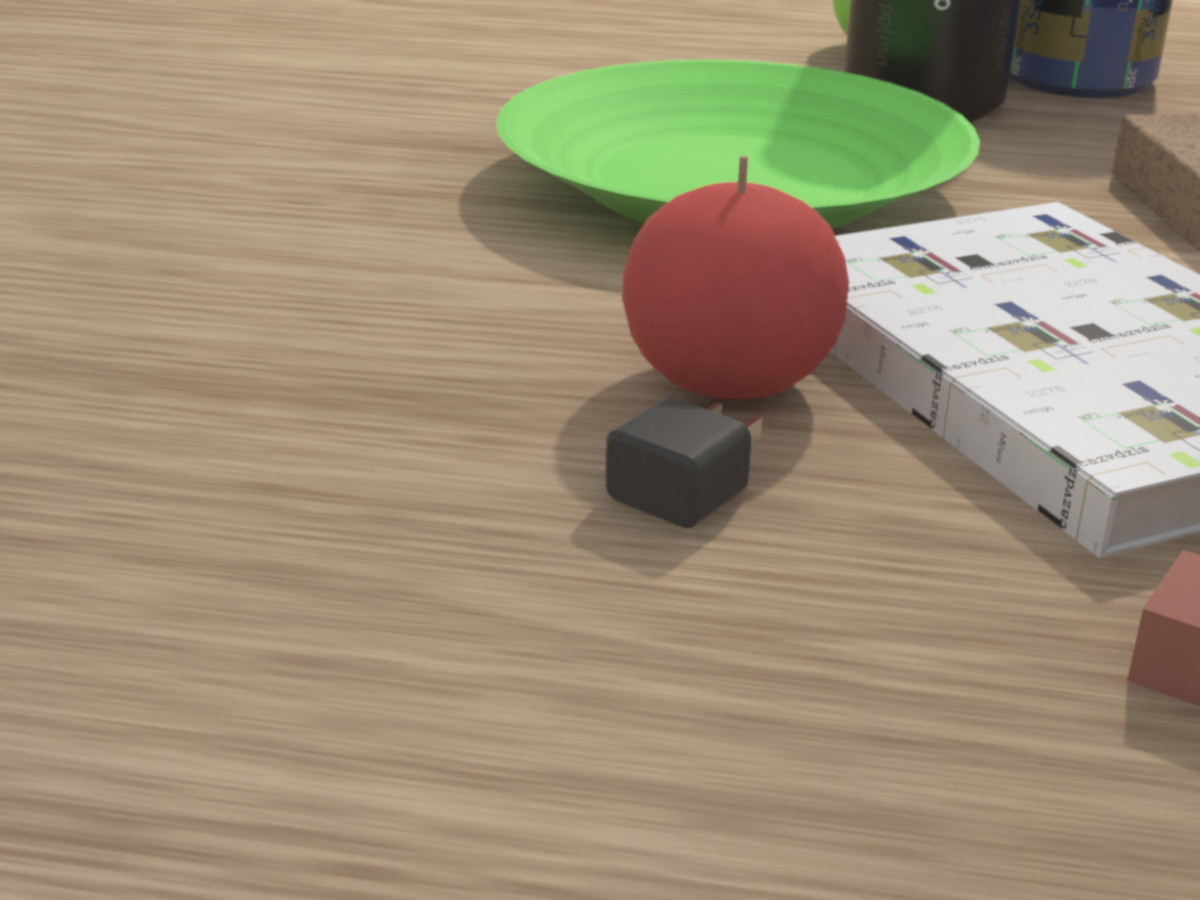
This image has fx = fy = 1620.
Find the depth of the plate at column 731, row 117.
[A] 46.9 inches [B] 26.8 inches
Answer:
B
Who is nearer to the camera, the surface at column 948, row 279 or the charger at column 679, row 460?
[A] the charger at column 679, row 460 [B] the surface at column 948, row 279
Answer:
A
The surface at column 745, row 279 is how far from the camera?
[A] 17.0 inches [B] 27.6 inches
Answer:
A
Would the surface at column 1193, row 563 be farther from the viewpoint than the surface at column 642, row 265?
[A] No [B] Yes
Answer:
A
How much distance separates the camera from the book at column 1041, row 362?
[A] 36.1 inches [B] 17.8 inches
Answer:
B
